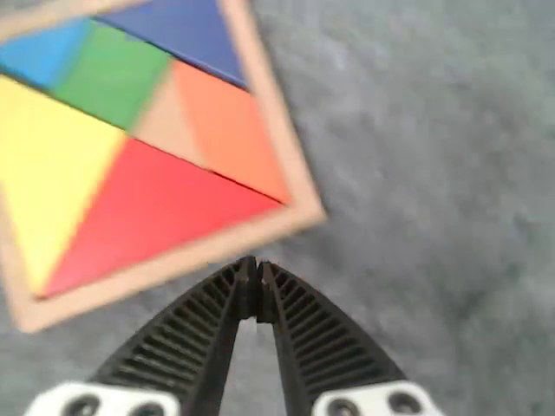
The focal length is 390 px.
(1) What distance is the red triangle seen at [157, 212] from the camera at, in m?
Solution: 0.151m
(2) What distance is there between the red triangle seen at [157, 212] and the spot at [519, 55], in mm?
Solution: 172mm
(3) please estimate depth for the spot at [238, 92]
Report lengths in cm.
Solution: 15.7cm
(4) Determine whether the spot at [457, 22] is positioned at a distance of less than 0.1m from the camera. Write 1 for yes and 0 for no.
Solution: 0
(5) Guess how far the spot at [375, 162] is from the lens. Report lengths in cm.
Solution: 16.7cm
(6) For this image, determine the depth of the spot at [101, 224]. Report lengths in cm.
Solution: 14.9cm
